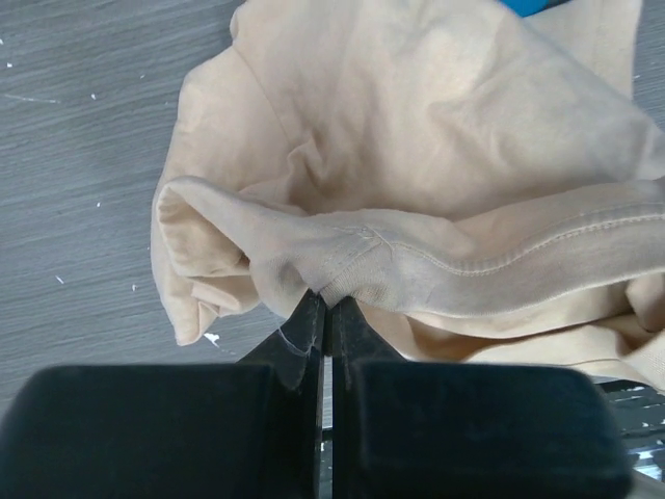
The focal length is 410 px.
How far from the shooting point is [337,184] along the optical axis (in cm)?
23.3

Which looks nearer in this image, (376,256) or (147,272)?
(376,256)

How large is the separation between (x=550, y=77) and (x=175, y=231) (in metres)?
0.19

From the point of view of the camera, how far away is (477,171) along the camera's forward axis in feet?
0.67

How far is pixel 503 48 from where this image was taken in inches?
7.39

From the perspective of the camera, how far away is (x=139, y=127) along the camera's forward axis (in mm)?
274

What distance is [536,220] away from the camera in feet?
0.57

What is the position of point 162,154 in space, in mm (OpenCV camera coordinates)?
(-117, -67, 279)

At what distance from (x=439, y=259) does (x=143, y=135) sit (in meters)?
0.22

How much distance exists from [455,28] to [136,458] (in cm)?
20.6

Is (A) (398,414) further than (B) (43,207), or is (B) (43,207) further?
(B) (43,207)

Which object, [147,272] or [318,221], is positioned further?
[147,272]

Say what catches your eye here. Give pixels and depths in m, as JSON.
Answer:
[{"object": "t-shirt", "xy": [437, 155], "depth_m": 0.207}, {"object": "table", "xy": [83, 155], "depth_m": 0.280}]

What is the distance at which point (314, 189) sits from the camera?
0.799 feet

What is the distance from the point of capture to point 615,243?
15.2cm

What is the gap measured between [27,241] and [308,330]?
29.6cm

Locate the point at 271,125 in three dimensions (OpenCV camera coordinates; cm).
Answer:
(-3.7, -7.7, 24.9)

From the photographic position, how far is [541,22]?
0.24 meters
